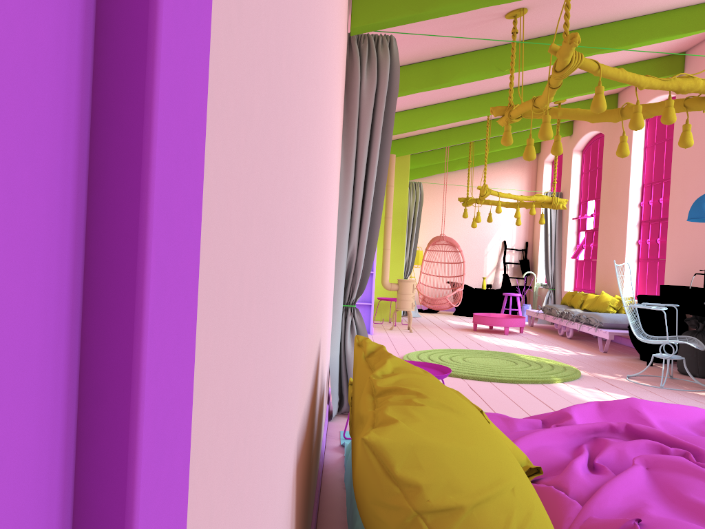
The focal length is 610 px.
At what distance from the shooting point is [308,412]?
5.23 feet

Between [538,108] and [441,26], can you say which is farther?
[441,26]

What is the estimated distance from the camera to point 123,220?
0.21 m

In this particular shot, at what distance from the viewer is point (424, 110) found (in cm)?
819

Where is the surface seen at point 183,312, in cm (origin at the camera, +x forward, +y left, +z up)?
(27, 7, -2)

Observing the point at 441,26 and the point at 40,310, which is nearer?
the point at 40,310

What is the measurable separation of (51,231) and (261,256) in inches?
14.2

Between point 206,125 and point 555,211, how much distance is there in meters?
13.1

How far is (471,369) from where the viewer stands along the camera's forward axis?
6182mm

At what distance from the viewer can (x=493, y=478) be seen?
4.43 feet

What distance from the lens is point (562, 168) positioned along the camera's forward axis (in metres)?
13.4

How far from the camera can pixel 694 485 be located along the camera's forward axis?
2.03 m

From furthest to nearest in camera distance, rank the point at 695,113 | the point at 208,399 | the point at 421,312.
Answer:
the point at 421,312 → the point at 695,113 → the point at 208,399

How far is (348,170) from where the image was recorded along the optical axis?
4.42 m

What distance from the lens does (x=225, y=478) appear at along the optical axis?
427 millimetres

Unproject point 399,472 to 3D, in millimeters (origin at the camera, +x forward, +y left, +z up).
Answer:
(1189, -92, -392)

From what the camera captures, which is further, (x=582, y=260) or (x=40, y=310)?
(x=582, y=260)

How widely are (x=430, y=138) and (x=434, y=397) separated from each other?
29.8 ft

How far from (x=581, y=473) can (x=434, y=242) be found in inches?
351

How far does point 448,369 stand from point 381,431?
2637 mm

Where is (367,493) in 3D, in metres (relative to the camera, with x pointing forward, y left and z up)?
(1.25, -0.03, -0.45)

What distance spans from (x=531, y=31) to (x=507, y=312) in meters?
8.18

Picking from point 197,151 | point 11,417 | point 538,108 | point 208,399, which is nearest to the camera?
point 11,417
